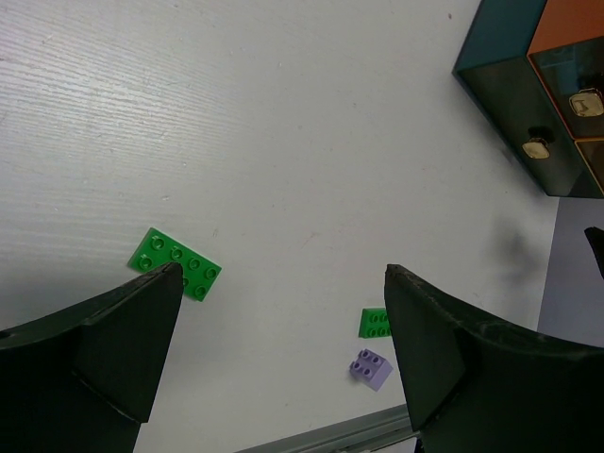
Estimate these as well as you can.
The side of the image the flat green plate @ (198,270) must move toward to reach the lavender brick @ (370,369) is the right.
The answer for where the flat green plate @ (198,270) is vertically in the image relative to the lavender brick @ (370,369) is up.
